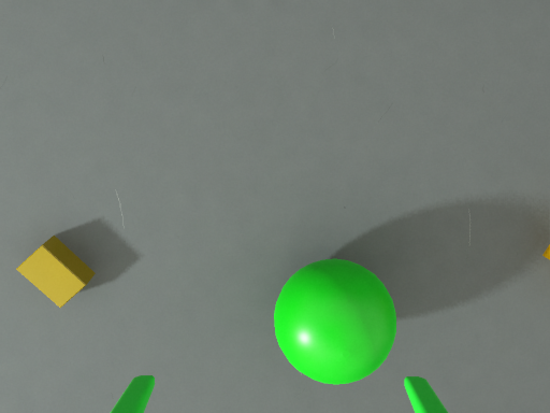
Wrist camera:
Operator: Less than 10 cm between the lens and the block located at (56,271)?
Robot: no
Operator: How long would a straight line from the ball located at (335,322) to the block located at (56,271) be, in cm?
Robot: 15.6
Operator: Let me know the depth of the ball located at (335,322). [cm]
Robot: 22.8
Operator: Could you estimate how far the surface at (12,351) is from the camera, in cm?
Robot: 29.3
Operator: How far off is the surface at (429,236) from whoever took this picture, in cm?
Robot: 28.6
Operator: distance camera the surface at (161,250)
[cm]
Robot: 28.0
